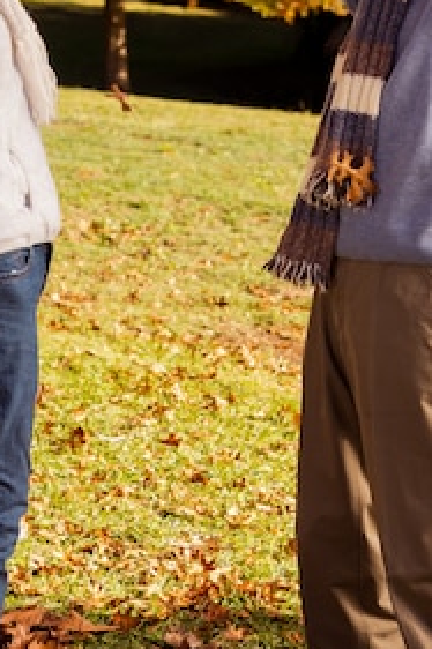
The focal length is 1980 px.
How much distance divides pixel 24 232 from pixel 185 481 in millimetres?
3889

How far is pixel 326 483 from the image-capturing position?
4.17 m

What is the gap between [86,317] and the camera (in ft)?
32.7

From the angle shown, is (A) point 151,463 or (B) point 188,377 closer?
(A) point 151,463

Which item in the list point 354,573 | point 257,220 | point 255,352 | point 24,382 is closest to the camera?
point 24,382

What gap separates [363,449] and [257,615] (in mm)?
1912

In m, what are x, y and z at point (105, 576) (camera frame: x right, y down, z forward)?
(-0.34, 0.77, 6.15)

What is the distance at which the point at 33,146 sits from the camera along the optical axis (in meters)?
3.57

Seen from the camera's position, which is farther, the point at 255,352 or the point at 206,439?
the point at 255,352

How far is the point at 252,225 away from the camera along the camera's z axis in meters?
12.8

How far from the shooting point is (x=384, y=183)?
3866 mm

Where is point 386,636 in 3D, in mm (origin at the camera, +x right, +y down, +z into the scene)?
(365, 664, 4292)

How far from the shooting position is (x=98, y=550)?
6406mm

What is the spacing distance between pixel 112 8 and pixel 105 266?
10.7 metres

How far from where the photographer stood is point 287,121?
19346 mm

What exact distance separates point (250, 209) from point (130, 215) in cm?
99

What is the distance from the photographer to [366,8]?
3946 mm

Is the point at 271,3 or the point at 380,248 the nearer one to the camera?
the point at 380,248

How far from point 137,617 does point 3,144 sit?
2.52 meters

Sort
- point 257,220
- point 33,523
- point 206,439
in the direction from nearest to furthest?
point 33,523 < point 206,439 < point 257,220

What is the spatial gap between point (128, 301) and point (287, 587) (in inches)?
176

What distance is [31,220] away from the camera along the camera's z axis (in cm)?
347

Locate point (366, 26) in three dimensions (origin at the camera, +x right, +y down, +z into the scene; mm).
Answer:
(299, -593, 3921)
